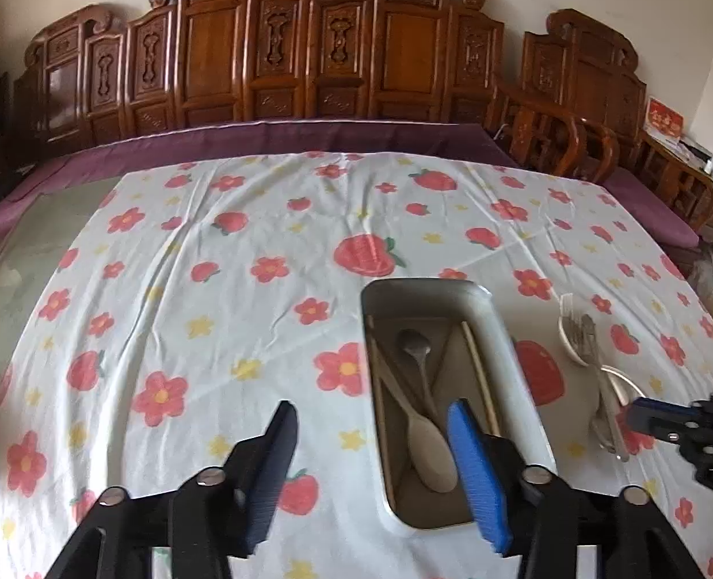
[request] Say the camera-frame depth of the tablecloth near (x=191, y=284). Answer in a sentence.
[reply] Measured from the camera, the tablecloth near (x=191, y=284) is 37.0 centimeters away.
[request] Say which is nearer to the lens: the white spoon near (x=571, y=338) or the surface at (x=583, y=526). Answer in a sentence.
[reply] The nearer to the camera, of the white spoon near (x=571, y=338) and the surface at (x=583, y=526), is the surface at (x=583, y=526).
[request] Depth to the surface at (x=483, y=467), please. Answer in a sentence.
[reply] In camera coordinates, the surface at (x=483, y=467) has a depth of 7.7 centimeters.
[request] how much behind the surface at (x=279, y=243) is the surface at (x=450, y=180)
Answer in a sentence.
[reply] The depth of the surface at (x=450, y=180) exceeds that of the surface at (x=279, y=243) by 15.8 centimeters.
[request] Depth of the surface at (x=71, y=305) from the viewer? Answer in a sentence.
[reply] The range from the camera to the surface at (x=71, y=305) is 33.6 centimeters.
